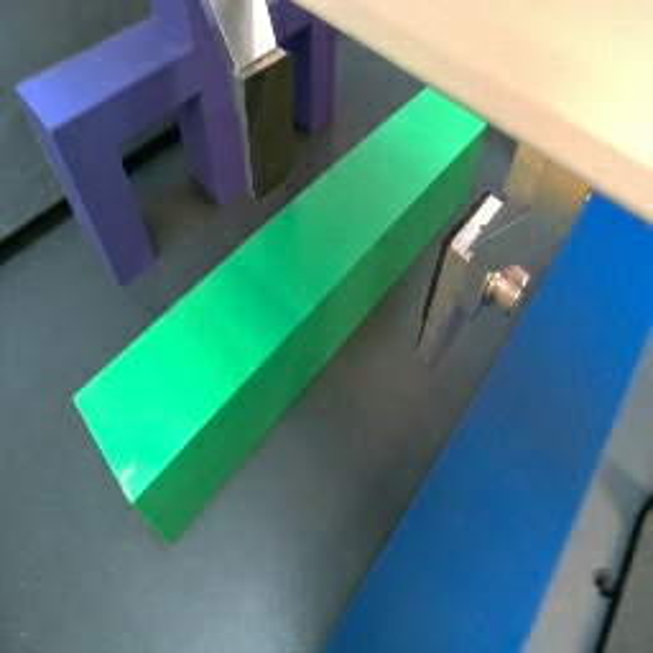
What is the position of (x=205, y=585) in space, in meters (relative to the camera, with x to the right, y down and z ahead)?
(-0.039, 0.066, 0.137)

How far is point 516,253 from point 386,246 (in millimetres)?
76

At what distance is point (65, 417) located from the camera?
0.165 meters

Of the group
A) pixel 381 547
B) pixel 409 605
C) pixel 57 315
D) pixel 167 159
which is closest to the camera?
pixel 409 605

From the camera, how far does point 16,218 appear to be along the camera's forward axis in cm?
19.9

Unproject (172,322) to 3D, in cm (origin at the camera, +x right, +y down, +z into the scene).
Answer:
(-5.2, -0.2, 14.2)

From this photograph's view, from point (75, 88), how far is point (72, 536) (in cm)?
12.8

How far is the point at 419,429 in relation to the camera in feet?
0.538

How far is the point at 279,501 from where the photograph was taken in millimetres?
150

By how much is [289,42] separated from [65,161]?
135 mm

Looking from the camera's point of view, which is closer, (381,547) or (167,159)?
(381,547)

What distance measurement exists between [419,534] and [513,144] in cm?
21.3

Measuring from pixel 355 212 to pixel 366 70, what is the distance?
0.162m

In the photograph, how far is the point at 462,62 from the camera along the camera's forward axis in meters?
0.063

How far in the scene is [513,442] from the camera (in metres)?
0.123

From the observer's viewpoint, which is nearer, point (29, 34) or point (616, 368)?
point (616, 368)

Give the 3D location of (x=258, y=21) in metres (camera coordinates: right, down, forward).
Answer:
(-0.019, -0.073, 0.125)

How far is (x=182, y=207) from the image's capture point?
8.76 inches

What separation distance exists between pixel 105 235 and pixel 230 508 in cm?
10.6

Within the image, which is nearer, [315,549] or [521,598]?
[521,598]

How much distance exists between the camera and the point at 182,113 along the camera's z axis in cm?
20.5

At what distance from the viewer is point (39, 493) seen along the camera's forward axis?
15.1 cm

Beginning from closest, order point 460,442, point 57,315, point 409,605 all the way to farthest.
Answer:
point 409,605 → point 460,442 → point 57,315
